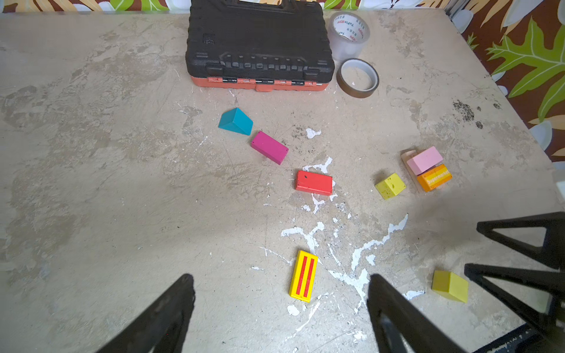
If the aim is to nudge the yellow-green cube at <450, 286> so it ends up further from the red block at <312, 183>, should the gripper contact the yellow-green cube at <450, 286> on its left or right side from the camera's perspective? left
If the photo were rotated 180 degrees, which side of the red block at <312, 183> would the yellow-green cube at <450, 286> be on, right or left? left
